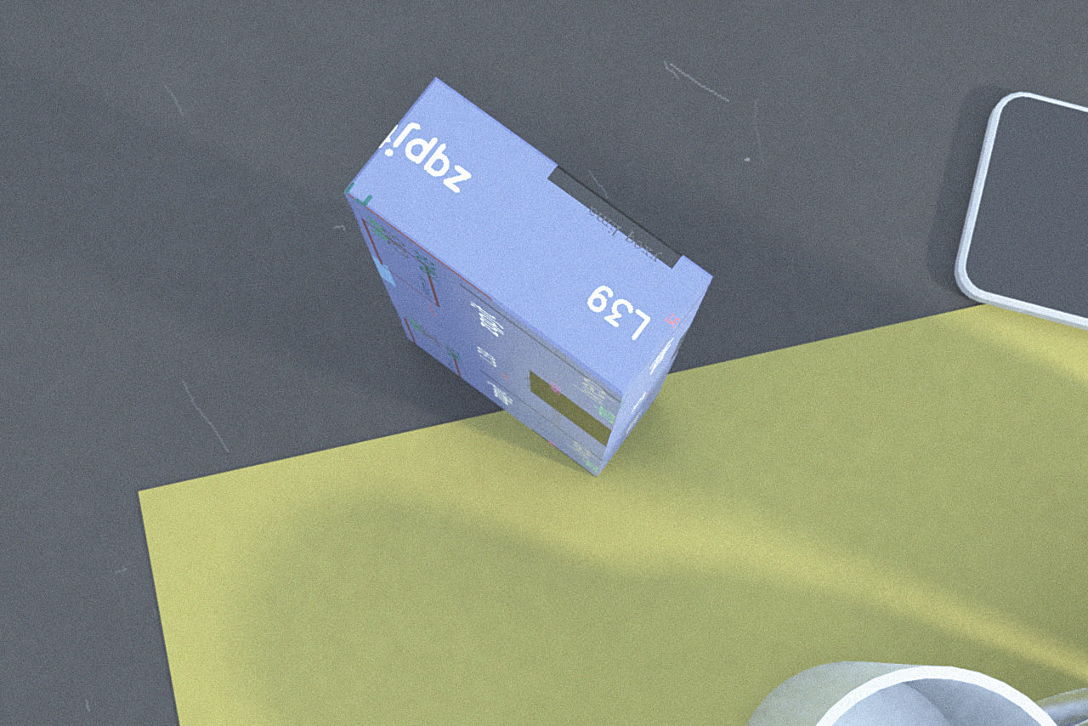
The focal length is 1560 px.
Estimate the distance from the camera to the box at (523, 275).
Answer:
about 353 mm
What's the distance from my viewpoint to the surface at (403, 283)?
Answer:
about 423 mm
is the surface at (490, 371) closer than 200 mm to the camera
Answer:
no
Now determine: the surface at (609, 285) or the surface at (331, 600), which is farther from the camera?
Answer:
the surface at (331, 600)
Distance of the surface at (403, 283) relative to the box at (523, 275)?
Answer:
about 77 mm
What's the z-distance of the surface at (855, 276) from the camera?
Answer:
about 534 mm
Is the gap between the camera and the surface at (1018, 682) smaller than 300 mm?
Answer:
no
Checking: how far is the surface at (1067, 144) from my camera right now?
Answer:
about 533 mm
